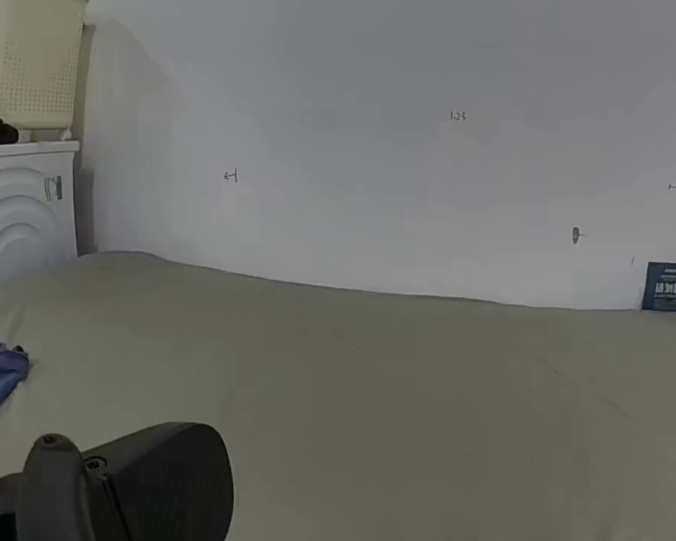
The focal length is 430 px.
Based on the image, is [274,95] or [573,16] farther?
[274,95]

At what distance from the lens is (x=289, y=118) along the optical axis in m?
1.15

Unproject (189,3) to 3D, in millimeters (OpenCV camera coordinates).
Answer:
(-533, -802, 1171)

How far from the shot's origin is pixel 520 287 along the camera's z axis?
105.3cm

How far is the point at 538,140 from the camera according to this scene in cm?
94.9

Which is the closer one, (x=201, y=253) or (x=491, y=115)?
(x=491, y=115)

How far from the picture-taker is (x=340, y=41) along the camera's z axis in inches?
41.32

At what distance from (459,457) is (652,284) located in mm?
856

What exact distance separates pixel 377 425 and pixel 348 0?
1.03 metres

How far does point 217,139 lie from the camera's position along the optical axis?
1.23 metres

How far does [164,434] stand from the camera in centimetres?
8.3

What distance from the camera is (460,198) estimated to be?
1047 millimetres

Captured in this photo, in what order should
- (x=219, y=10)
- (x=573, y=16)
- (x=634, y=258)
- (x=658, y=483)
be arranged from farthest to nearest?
1. (x=219, y=10)
2. (x=634, y=258)
3. (x=573, y=16)
4. (x=658, y=483)

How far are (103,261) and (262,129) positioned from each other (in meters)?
0.64

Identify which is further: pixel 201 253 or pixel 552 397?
pixel 201 253

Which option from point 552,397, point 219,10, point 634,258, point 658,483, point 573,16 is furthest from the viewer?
point 219,10

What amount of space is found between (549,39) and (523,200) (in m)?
0.43

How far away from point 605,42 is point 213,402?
45.43 inches

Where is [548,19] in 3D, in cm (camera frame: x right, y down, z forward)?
(49.9, -64.0, 86.0)

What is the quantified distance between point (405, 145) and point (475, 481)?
84.4 centimetres

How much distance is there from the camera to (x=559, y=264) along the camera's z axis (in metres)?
1.01

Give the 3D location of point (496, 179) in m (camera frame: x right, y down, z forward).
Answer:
(0.394, -0.229, 1.006)

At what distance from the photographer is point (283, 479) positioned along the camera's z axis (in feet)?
1.48
